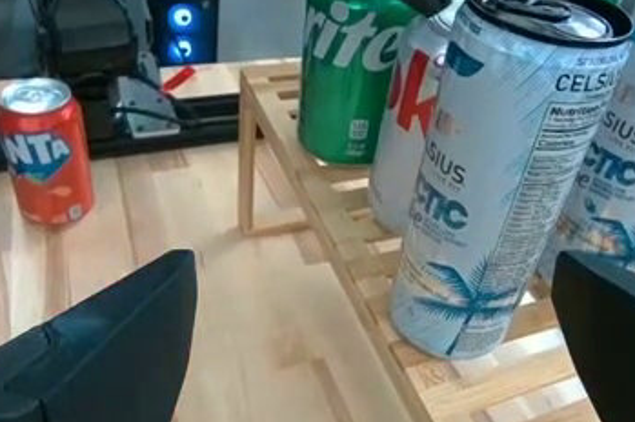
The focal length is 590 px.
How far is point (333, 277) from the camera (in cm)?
52.4
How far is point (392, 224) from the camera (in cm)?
30.9
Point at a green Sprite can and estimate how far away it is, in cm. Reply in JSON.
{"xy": [352, 84], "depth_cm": 32.9}
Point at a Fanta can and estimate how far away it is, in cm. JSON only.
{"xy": [50, 151], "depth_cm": 48.0}
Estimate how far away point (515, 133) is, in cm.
19.1
